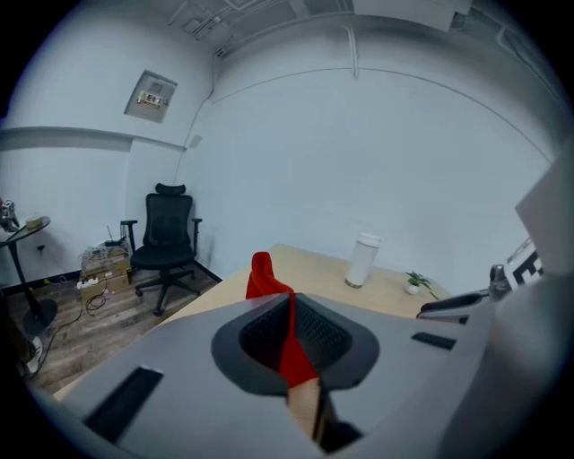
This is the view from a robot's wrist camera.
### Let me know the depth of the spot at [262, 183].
Approximately 39.4 in.

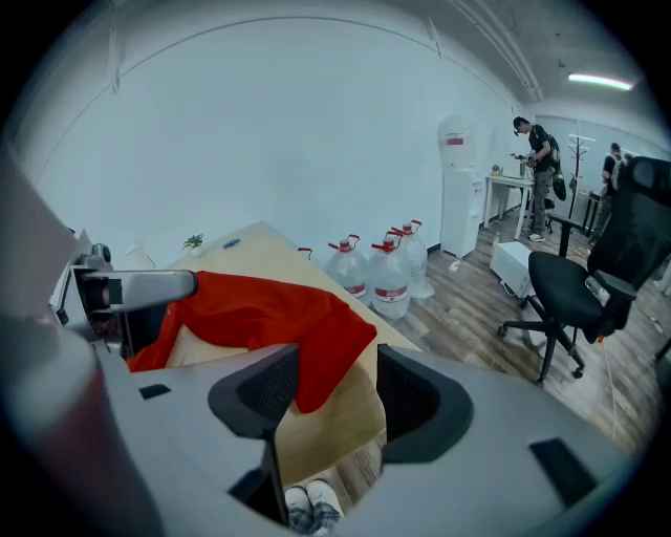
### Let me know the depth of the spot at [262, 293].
Approximately 8.3 in.

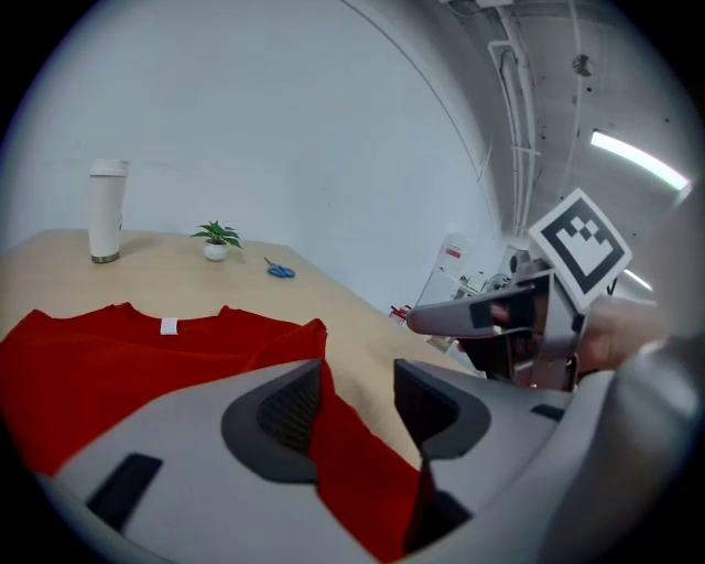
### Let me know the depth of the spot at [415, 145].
Approximately 34.8 in.

